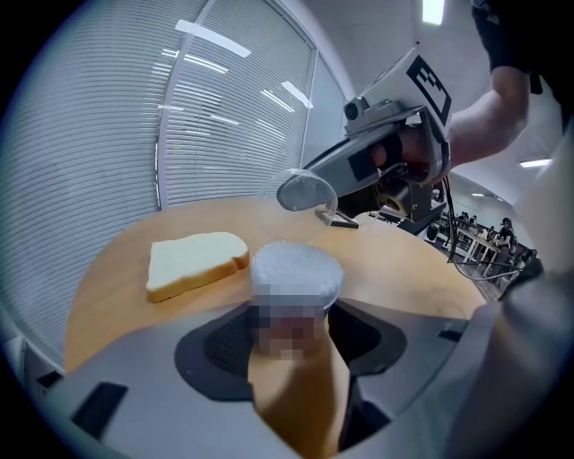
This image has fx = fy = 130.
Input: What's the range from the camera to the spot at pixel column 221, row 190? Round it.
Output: 71 centimeters
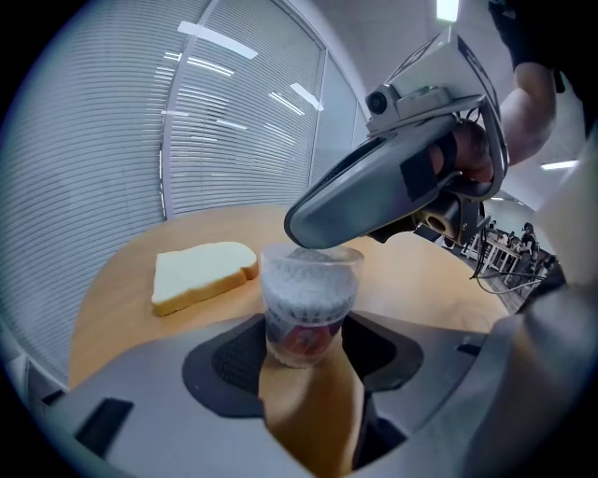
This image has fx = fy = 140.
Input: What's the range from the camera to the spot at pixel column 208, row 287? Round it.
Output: 13 centimeters
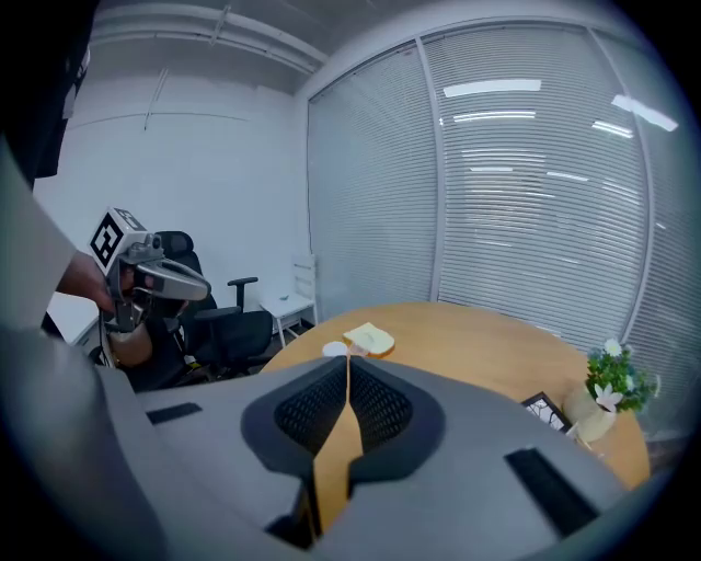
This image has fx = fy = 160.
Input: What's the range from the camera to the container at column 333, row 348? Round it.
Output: 33 centimeters
